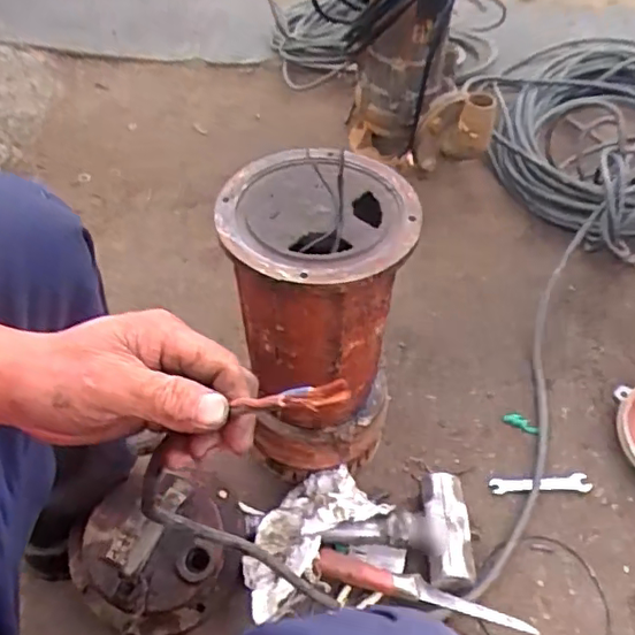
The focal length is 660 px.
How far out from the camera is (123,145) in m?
1.349

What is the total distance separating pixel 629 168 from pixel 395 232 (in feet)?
1.947

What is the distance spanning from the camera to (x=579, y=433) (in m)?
0.867

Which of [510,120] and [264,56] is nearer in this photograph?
[510,120]

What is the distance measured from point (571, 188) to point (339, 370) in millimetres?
625

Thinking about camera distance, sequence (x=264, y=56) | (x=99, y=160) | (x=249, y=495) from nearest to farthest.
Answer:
(x=249, y=495) → (x=99, y=160) → (x=264, y=56)

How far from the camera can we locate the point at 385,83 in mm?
1157

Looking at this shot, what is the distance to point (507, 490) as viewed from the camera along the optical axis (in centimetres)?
82.3

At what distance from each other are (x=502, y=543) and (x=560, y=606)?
0.088 m

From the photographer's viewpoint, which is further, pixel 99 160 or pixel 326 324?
pixel 99 160

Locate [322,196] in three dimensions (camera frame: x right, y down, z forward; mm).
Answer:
(5, -115, 627)

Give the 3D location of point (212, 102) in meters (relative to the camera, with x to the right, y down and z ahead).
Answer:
(-0.223, -0.455, 1.403)

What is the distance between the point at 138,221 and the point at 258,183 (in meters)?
0.595

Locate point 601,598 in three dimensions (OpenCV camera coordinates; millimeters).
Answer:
(316, 313, 736)

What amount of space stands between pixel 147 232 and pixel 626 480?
33.38 inches

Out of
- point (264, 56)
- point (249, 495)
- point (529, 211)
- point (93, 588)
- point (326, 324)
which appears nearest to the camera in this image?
point (326, 324)

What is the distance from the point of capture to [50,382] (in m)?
0.311

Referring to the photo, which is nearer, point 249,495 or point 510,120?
point 249,495

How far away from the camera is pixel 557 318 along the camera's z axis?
0.979 meters

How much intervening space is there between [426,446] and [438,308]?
0.249 m

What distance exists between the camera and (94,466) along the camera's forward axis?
2.374 ft

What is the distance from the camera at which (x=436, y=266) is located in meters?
1.088

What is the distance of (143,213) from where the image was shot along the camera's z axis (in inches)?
46.95
